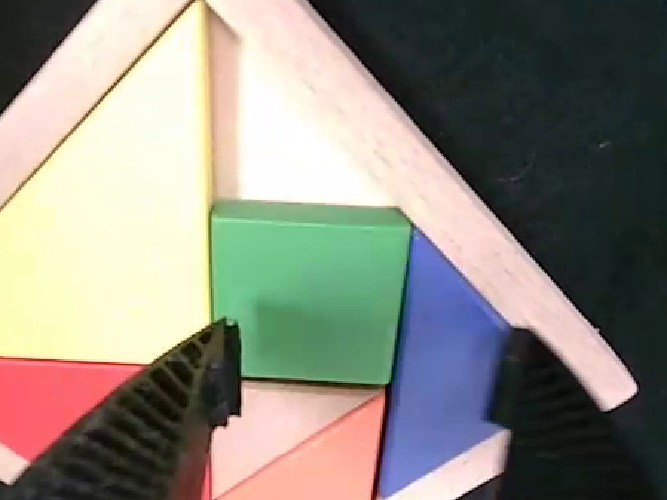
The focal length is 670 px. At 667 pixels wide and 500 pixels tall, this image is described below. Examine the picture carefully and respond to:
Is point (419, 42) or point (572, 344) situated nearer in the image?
point (419, 42)

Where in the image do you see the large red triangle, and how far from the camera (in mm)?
[18,398], 143 mm

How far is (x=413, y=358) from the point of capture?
0.139m

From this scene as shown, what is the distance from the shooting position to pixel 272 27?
0.113 meters

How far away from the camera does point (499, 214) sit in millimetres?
132

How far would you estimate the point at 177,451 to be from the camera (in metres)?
0.095

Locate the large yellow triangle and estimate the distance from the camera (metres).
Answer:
(79,250), 0.130 metres

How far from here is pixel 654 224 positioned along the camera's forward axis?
0.134 metres

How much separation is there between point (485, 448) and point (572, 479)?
0.059 metres

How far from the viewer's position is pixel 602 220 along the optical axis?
5.26 inches

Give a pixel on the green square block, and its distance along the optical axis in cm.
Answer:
(309, 287), 13.0 cm

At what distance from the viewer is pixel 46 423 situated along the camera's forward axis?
147 millimetres

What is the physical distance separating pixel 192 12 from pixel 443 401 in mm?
91

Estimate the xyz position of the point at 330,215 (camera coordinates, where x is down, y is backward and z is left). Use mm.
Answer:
(-6, -126, 1)

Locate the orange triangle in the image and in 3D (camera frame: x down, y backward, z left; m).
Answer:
[296,487], at (0.055, -0.154, 0.009)

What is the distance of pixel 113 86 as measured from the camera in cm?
11.7

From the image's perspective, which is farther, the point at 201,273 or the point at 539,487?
the point at 201,273

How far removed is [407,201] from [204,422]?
0.054m

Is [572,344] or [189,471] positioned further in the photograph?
[572,344]

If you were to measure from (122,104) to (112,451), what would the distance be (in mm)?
60

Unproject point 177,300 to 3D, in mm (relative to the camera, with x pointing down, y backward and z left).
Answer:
(10, -135, 32)
